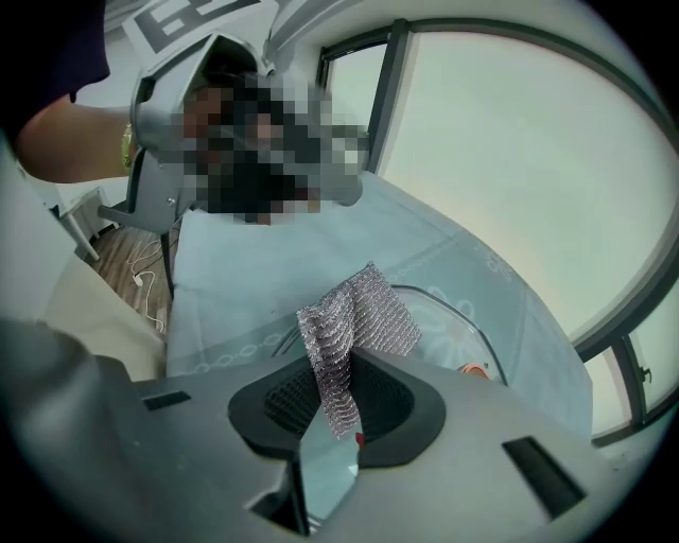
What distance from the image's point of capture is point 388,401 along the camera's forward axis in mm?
65

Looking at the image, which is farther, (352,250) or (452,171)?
(452,171)

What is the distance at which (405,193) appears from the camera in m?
0.592

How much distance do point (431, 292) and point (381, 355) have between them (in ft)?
0.652

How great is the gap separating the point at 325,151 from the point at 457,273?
0.340 m

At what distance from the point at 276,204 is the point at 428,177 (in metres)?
1.018

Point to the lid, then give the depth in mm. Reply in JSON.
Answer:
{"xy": [445, 317], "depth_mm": 207}

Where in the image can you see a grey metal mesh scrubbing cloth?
(350, 323)

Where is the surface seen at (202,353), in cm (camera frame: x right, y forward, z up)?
(-14.0, 12.4, -8.7)

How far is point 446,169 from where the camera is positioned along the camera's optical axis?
27.22 inches

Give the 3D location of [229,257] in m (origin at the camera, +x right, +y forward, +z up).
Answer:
(-0.166, 0.218, 0.018)

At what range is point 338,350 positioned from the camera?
93 mm

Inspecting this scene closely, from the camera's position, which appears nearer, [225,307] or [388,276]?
[225,307]

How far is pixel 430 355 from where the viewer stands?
16.6 centimetres

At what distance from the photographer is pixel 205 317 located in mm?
150

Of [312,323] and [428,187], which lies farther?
[428,187]

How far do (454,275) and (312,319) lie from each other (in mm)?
313

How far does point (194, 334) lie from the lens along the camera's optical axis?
0.440 feet

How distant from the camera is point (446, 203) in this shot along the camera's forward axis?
30.24 inches
